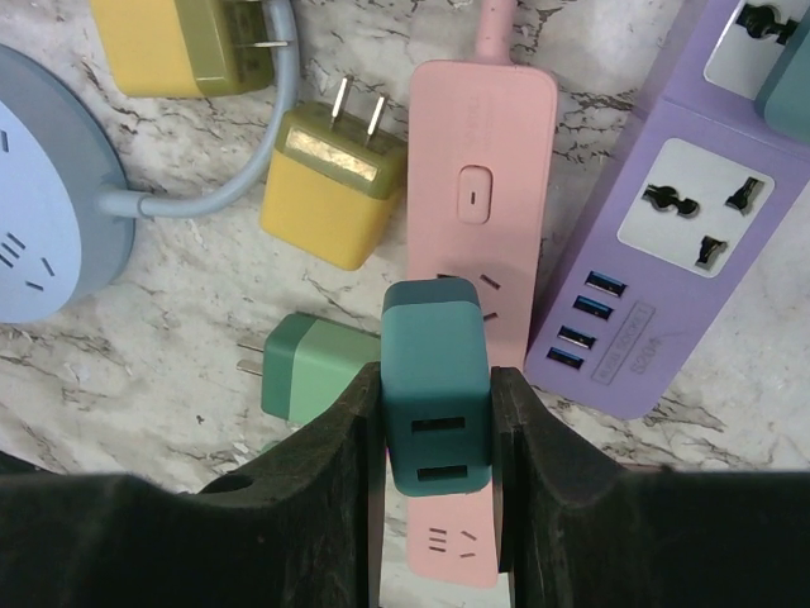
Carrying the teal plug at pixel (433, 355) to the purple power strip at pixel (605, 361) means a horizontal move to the right in the frame.
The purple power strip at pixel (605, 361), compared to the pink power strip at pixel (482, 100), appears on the right side in the image.
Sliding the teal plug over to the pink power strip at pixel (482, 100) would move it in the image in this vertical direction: up.
